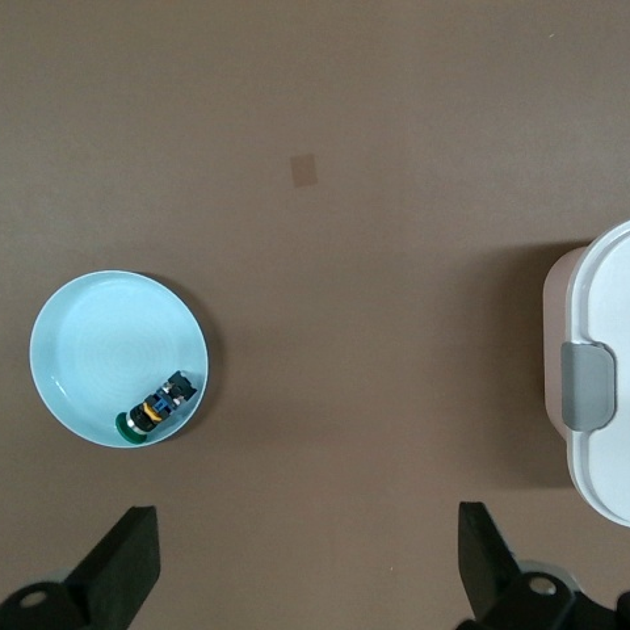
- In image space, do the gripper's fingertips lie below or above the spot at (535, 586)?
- Above
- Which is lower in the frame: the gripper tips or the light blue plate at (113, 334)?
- The gripper tips
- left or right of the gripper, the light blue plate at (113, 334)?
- Left!
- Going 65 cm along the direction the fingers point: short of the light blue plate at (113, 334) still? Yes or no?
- No
